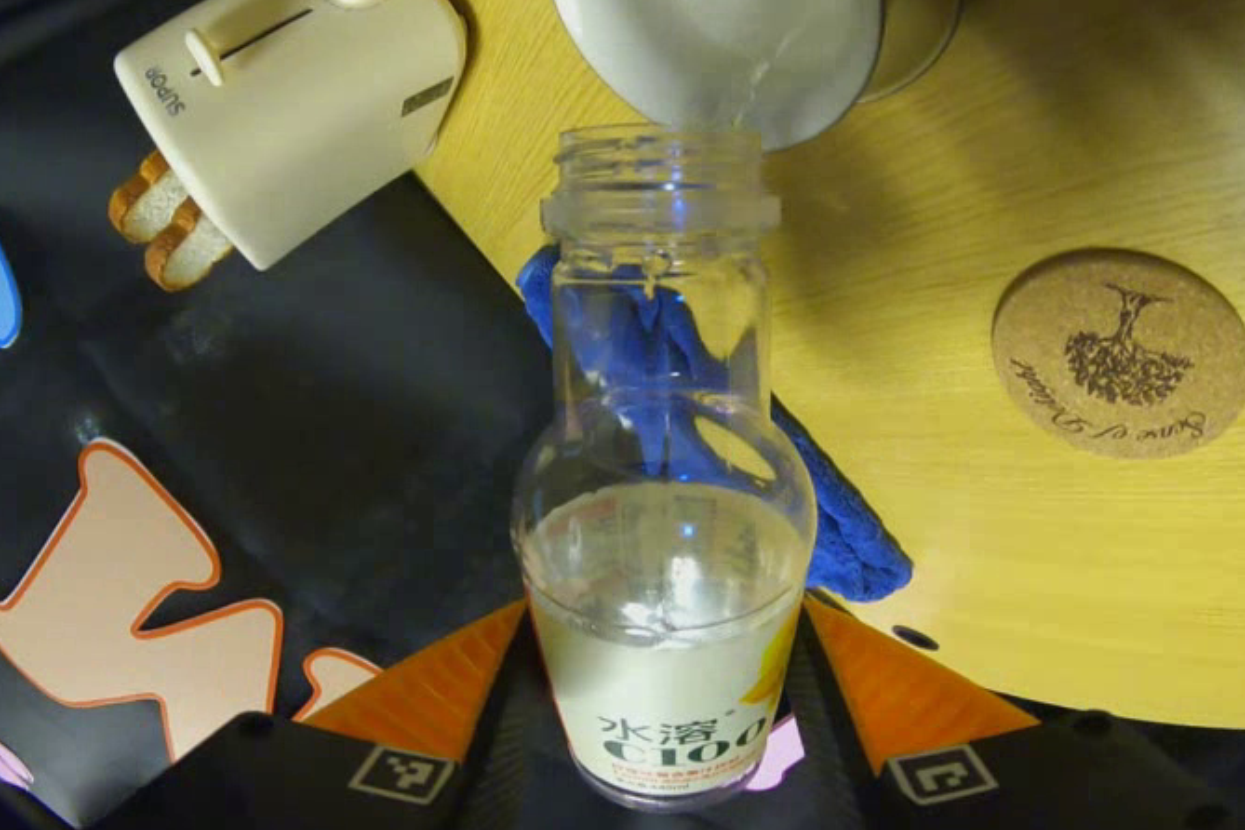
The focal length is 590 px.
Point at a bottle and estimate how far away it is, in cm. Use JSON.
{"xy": [667, 516], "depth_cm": 9.5}
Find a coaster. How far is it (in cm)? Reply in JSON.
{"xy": [1123, 339], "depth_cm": 14.7}
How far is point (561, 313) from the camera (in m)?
0.096
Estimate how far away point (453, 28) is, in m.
0.236
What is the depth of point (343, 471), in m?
0.404
